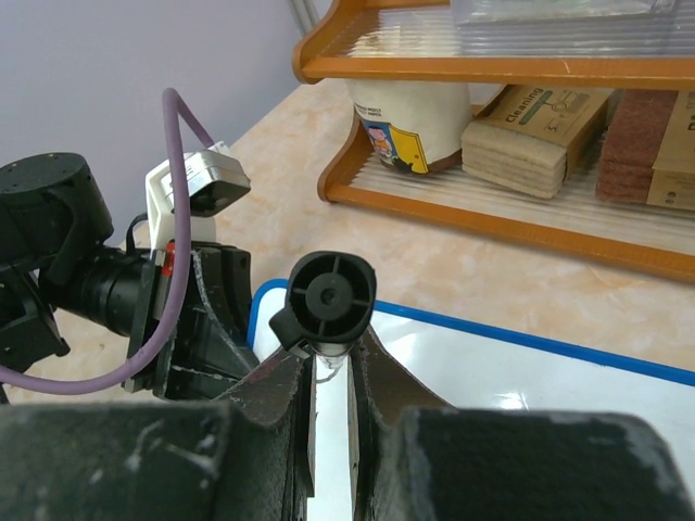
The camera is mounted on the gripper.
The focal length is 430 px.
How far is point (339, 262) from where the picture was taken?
0.076 meters.
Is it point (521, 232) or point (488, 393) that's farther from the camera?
Point (521, 232).
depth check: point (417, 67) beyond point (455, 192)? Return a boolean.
False
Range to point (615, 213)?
0.383 meters.
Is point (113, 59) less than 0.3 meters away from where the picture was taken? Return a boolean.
False
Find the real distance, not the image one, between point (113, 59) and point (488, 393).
0.626 meters.
